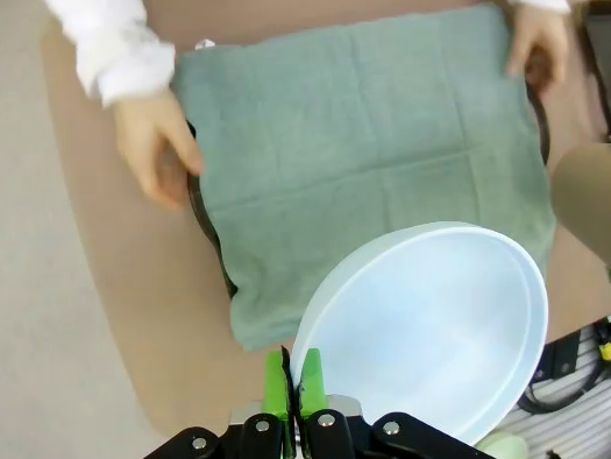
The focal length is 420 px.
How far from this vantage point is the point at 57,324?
1118 mm

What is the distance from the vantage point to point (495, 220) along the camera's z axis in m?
0.50

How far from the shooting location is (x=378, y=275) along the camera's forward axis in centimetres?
15.2

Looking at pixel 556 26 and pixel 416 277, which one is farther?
pixel 556 26

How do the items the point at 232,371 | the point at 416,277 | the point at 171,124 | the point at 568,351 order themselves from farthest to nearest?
1. the point at 568,351
2. the point at 232,371
3. the point at 171,124
4. the point at 416,277

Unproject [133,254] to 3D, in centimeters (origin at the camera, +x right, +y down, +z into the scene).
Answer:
(-20.0, 3.0, 46.2)

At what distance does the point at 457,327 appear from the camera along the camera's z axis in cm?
16.9

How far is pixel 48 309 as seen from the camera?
1.11 metres

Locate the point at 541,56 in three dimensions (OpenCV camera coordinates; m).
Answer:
(0.295, -0.210, 0.436)

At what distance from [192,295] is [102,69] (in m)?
0.27

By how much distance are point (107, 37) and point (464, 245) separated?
0.37 m

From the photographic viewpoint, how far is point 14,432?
1.15 meters

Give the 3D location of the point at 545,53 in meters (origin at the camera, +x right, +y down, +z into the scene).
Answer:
(0.296, -0.212, 0.427)

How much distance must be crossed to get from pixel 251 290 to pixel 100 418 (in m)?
1.09

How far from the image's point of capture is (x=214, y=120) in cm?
44.4

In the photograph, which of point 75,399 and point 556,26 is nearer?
point 556,26

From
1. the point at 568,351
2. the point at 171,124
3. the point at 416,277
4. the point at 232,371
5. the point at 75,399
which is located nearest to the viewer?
the point at 416,277

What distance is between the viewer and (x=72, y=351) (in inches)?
44.70

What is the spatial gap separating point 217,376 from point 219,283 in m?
0.12

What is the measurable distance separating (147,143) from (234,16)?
0.601ft

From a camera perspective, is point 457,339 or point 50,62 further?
point 50,62

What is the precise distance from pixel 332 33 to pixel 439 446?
0.44 metres

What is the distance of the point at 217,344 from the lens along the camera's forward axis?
49.6cm
